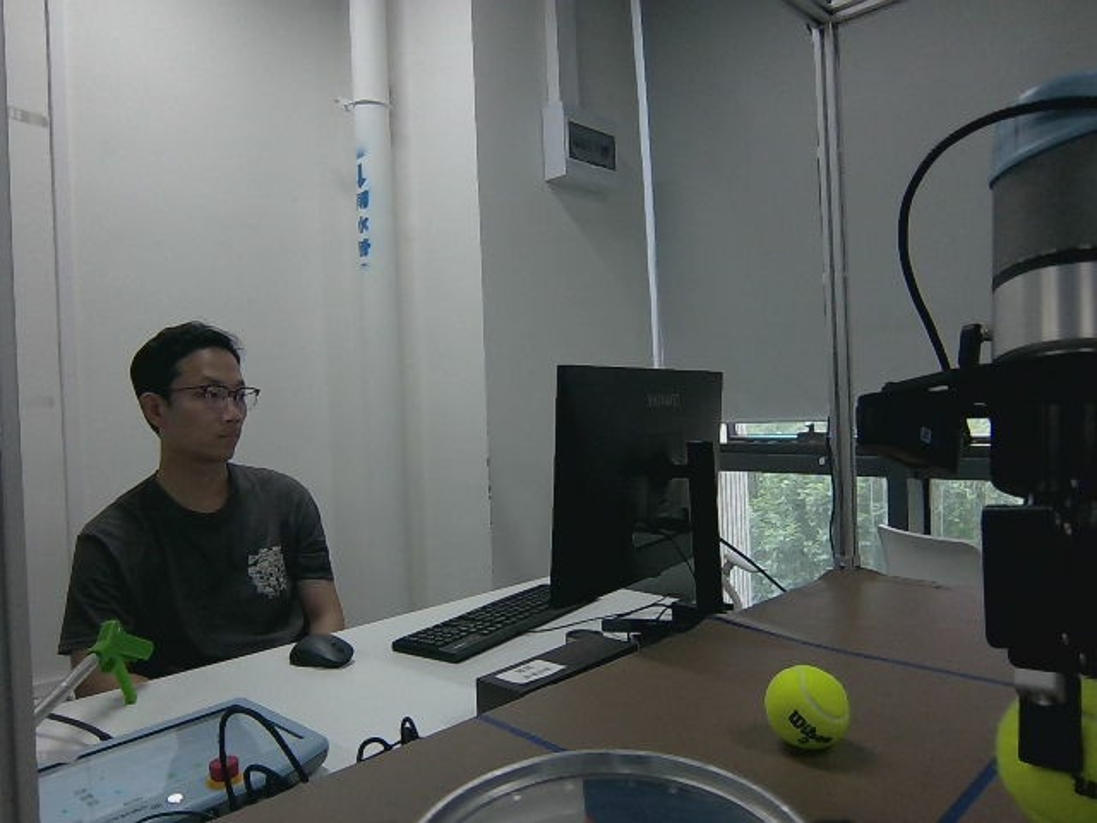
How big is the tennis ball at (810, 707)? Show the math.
Real size: about 6.7 cm
Edges: (765, 707), (849, 707)
Apparent size = 849 - 765 = 84 px
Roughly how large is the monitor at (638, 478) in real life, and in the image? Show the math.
Real size: about 32.3 cm
Edges: (635, 586), (642, 369)
Apparent size = sqrt((642 - 635)^2 + (586 - 369)^2) = 217 px
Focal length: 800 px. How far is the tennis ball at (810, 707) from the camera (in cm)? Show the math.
Distance from the camera = focal length * real size / apparent size = 800 * 6.7 / 84 = 63.8 cm
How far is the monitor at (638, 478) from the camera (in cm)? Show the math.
Distance from the camera = focal length * real size / apparent size = 800 * 32.3 / 217 = 119.1 cm
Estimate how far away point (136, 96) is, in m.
2.391
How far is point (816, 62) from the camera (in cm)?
130.9
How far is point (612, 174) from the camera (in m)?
2.886
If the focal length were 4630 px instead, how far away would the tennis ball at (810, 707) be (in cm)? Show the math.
Distance from the camera = focal length * real size / apparent size = 4630 * 6.7 / 84 = 369.3 cm
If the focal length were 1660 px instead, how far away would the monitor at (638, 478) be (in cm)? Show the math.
Distance from the camera = focal length * real size / apparent size = 1660 * 32.3 / 217 = 247.1 cm
